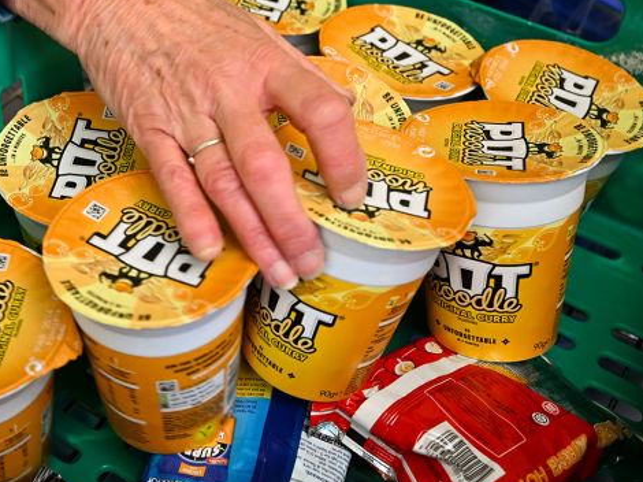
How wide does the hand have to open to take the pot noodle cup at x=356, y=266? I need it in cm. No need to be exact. ~10 centimeters.
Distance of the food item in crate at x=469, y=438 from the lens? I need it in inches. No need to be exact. ~22 inches.
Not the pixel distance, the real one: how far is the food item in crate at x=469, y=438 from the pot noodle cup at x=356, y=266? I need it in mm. ~104 millimeters.
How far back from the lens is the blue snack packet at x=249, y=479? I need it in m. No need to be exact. ~0.55 meters.
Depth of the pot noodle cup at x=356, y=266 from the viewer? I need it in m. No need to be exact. ~0.52 meters.
